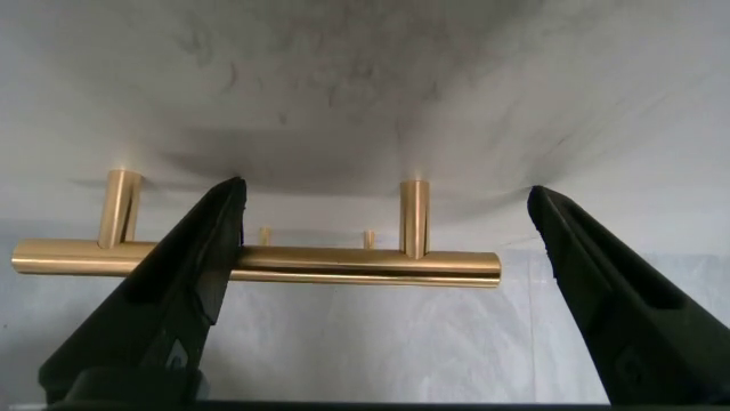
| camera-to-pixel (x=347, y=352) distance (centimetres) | 51.1 |
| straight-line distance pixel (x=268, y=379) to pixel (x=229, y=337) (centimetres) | 7.8 |
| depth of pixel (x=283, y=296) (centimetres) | 51.3 |
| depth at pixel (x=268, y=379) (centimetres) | 50.4 |
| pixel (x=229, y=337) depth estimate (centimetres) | 50.6 |
